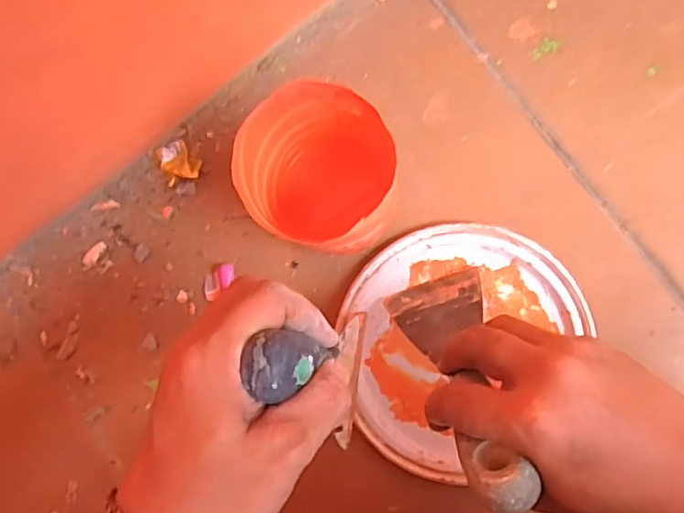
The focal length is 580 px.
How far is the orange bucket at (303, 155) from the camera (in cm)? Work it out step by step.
Endpoints: (313, 78), (313, 248)
True size ≈ 11.0 cm
Size in pixels = 248 - 78 = 170 px
Distance from the camera = focal length · true size / size in pixels = 580 · 11.0 / 170 = 37.5 cm
